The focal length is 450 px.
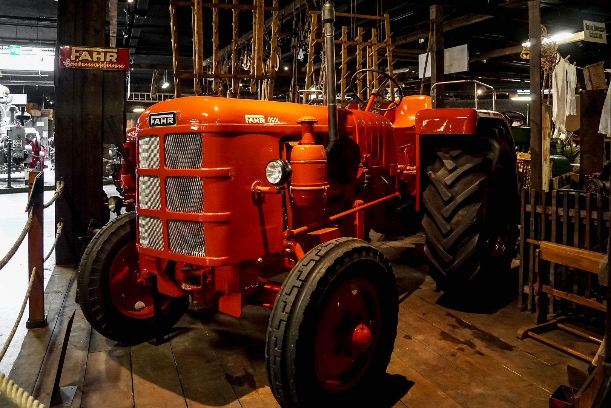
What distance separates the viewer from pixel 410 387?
6.95ft

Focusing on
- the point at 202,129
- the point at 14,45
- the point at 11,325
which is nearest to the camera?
the point at 202,129

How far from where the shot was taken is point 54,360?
244 centimetres

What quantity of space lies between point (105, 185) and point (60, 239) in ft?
29.7

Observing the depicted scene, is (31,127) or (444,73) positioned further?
(31,127)

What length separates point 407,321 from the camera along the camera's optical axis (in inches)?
114

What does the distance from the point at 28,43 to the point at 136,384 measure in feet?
45.1

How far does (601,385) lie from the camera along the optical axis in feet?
2.67

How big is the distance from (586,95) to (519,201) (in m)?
3.34

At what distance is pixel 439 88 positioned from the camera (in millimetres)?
5113

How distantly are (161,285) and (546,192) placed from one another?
243 cm

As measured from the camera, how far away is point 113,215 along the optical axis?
24.3ft

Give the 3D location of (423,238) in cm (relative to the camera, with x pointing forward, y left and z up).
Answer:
(514, -135, -40)

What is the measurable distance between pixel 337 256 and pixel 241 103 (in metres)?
0.81

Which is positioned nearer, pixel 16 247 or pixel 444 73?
pixel 16 247

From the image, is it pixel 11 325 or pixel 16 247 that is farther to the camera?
pixel 11 325

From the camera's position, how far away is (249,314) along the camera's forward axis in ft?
9.93

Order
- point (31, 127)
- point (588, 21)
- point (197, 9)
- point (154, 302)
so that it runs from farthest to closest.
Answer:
point (31, 127) > point (588, 21) > point (197, 9) > point (154, 302)

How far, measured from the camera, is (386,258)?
2.09 meters

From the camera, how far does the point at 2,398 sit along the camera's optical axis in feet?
6.64

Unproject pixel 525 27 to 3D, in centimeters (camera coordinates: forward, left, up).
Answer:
(837, -411, 329)

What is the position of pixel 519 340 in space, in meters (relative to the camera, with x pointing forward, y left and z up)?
(2.60, -1.24, -0.79)

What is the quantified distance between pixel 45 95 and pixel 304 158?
23.7 m
